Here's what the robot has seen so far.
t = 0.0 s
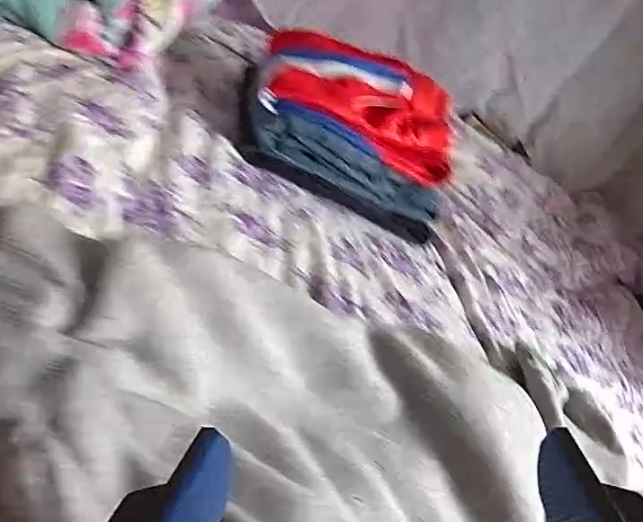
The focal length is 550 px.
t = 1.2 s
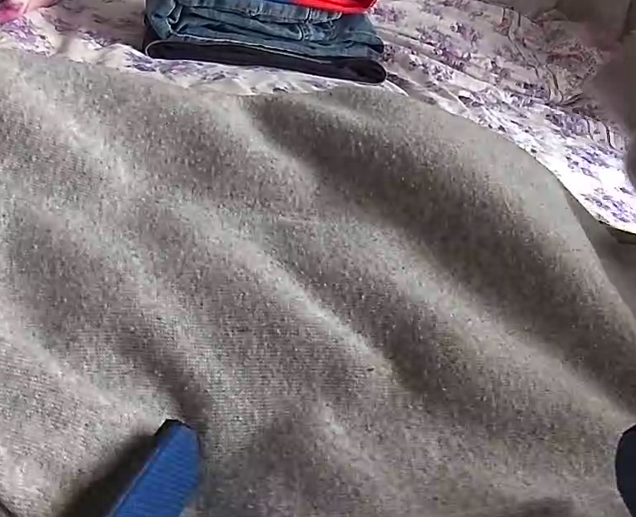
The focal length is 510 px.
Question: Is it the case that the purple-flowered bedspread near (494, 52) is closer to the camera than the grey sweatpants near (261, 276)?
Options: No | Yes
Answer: No

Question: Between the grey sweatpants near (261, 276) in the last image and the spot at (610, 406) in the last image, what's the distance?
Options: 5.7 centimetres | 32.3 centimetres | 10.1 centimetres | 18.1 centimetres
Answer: 10.1 centimetres

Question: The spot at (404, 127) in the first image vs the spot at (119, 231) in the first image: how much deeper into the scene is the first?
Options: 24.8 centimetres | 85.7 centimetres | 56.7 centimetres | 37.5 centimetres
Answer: 24.8 centimetres

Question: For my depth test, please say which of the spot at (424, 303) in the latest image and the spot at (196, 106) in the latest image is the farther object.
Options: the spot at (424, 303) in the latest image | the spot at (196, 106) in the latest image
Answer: the spot at (196, 106) in the latest image

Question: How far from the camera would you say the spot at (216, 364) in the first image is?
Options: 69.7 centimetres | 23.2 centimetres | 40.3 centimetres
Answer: 23.2 centimetres

